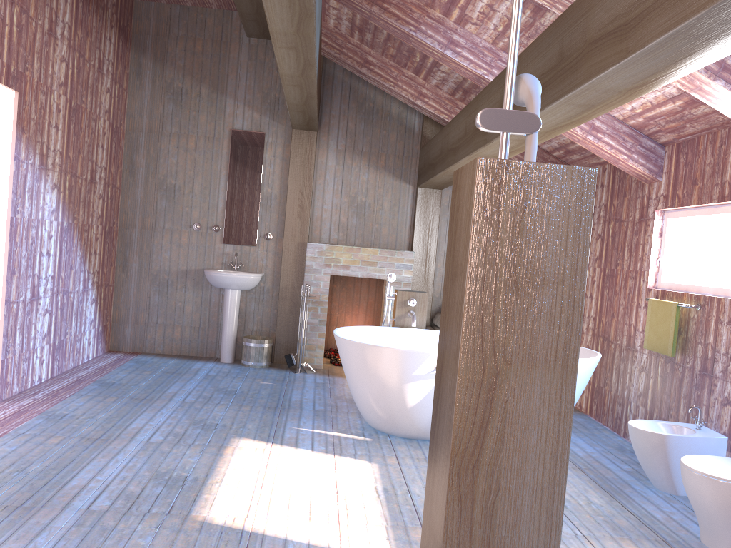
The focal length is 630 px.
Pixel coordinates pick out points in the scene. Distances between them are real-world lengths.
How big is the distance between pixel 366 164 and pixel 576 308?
5559mm

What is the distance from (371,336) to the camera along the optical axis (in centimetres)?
514

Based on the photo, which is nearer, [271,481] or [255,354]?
[271,481]

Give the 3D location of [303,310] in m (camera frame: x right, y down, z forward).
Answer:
(-0.65, 0.37, 6.54)

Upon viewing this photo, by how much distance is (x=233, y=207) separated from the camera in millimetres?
6630

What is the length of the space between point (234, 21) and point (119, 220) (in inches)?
94.1

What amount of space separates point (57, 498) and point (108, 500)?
0.75 ft

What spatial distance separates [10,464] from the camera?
3.29 m

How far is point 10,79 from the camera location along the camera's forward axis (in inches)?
166

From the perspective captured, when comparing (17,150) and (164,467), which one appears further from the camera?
(17,150)

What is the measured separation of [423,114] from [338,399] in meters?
3.19

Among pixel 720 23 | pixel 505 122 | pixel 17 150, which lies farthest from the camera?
pixel 17 150

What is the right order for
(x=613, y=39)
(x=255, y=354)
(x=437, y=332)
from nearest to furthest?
(x=613, y=39) → (x=437, y=332) → (x=255, y=354)

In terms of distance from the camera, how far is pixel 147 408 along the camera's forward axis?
455 centimetres

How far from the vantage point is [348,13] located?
542cm

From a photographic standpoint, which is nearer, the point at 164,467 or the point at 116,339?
the point at 164,467

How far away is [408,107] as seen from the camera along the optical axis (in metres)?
6.74

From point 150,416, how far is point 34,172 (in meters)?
2.00

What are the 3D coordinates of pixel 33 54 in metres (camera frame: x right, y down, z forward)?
(-2.36, -1.56, 4.50)

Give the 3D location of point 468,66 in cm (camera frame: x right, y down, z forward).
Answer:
(74, -149, 453)

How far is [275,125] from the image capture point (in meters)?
6.65

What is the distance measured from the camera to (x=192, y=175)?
6614 millimetres

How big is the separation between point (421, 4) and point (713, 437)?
338 centimetres
